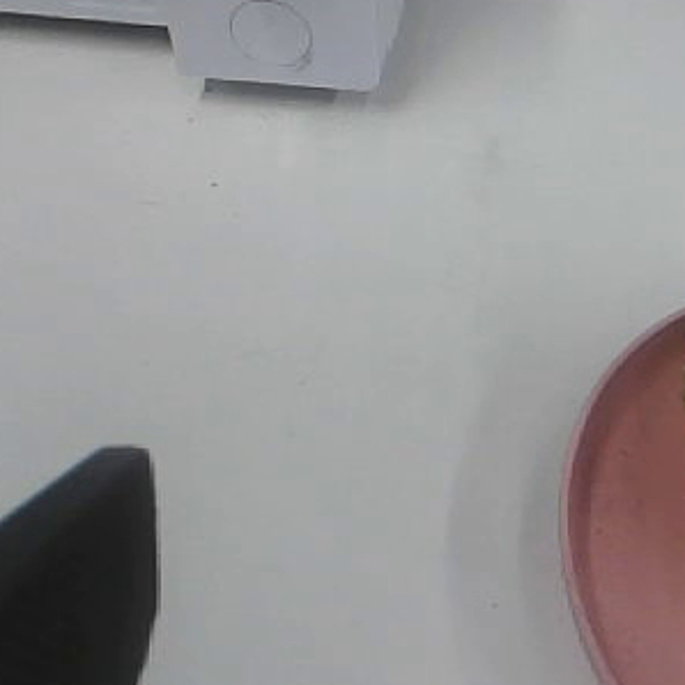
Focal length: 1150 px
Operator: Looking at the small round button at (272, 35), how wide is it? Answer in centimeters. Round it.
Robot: 3 centimeters
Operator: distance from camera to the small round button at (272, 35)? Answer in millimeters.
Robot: 494 millimeters
